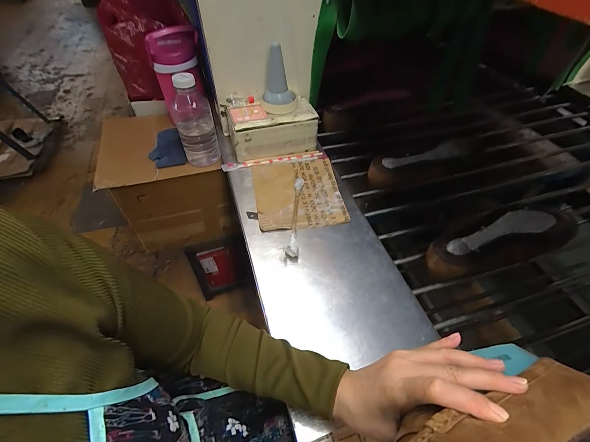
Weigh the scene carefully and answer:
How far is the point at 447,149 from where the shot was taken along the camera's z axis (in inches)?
27.01

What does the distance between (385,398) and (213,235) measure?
843mm

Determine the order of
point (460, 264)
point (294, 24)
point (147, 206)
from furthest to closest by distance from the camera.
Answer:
point (147, 206) > point (294, 24) > point (460, 264)

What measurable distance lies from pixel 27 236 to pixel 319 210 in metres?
0.458

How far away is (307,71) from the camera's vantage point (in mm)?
708

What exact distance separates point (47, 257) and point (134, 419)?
125mm

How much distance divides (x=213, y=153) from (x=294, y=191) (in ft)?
1.062

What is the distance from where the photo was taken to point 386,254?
1.721 feet

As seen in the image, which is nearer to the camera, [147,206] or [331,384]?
[331,384]

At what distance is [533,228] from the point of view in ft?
1.738

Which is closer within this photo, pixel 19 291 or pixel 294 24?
pixel 19 291

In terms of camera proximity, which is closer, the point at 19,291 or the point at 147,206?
the point at 19,291

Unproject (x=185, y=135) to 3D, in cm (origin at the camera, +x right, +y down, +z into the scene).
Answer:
(-27.7, -21.7, 73.8)

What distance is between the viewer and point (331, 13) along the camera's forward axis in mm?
632

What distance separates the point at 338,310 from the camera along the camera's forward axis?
0.445m

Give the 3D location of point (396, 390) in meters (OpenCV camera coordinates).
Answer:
(0.080, 0.134, 0.231)

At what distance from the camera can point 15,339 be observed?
0.487ft

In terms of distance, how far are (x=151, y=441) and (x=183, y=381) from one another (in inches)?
7.79

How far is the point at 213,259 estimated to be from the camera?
3.745 ft

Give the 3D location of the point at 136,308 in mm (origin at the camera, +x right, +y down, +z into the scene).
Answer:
(-132, 73, 243)

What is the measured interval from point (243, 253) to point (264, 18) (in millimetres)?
827

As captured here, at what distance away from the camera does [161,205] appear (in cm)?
82.2

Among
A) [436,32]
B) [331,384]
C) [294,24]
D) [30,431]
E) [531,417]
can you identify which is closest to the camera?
[30,431]
